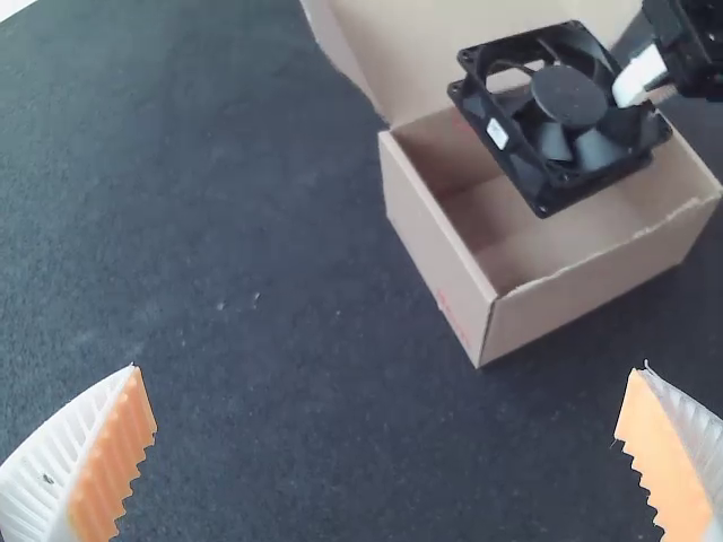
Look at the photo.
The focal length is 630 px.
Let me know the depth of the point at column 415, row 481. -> 34.1 centimeters
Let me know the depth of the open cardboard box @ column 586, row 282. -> 33.6 centimeters
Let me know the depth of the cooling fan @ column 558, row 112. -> 28.0 centimeters
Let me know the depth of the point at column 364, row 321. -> 39.2 centimeters
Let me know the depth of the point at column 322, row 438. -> 35.6 centimeters
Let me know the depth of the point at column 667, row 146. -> 35.9 centimeters
